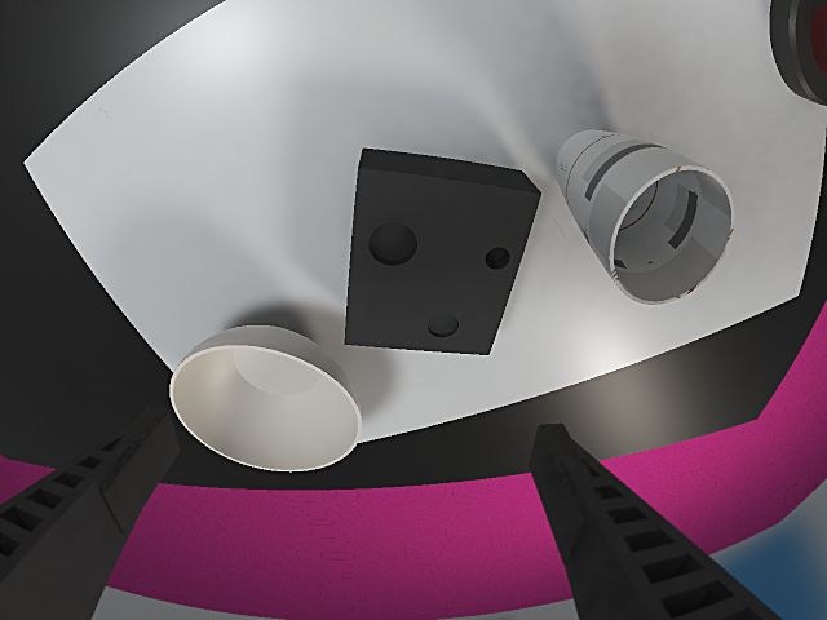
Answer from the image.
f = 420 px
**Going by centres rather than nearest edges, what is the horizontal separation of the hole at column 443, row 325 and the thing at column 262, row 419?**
about 12.2 cm

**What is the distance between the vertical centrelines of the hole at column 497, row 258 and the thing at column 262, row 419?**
about 16.4 cm

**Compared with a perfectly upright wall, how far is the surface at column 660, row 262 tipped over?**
about 3 deg

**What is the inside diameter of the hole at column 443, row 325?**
about 1.6 cm

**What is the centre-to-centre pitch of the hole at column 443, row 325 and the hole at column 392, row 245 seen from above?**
about 5.5 cm

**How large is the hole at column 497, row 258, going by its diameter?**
about 1.2 cm

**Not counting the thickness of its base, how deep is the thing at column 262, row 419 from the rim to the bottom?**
about 4.8 cm

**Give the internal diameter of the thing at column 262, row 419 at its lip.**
about 11.7 cm

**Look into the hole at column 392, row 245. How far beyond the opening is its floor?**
about 0.5 cm

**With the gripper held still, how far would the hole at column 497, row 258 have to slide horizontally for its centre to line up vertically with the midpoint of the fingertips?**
about 6.4 cm

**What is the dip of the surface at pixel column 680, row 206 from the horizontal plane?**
about 85 deg

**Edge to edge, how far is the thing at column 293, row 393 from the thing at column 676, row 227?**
about 14.3 cm

